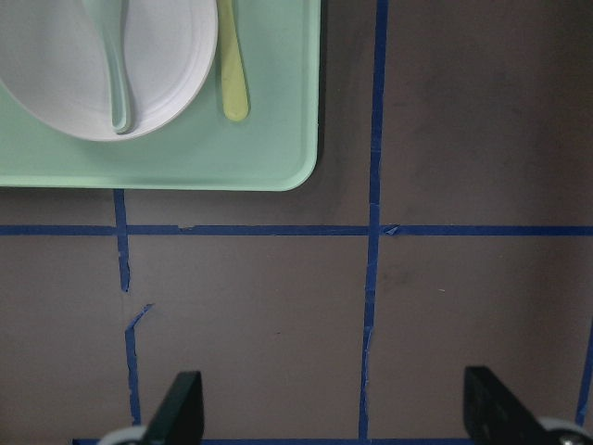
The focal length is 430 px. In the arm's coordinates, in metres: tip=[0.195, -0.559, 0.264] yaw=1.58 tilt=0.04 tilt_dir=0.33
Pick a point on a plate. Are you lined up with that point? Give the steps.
Plate: at (52, 65)
Spot straight below the gripper: (308, 243)
Gap right in the picture ≈ -0.222 m
Gap up in the picture ≈ 0.170 m
Picture right, in the arm's axes = (cos(yaw), sin(yaw)) = (cos(1.58), sin(1.58)) = (-0.009, 1.000)
Picture up, in the arm's axes = (-sin(yaw), cos(yaw)) = (-1.000, -0.009)
Move = gap right * picture right + gap up * picture up = -0.222 * (-0.009, 1.000) + 0.170 * (-1.000, -0.009) = (-0.168, -0.224) m
Goal = tip + move = (0.195, -0.559) + (-0.168, -0.224) = (0.027, -0.783) m
Distance to move = sqrt((-0.168)^2 + (-0.224)^2) = 0.280 m
Lined up (within 0.02 m)? 0.280 >= 0.02, so no
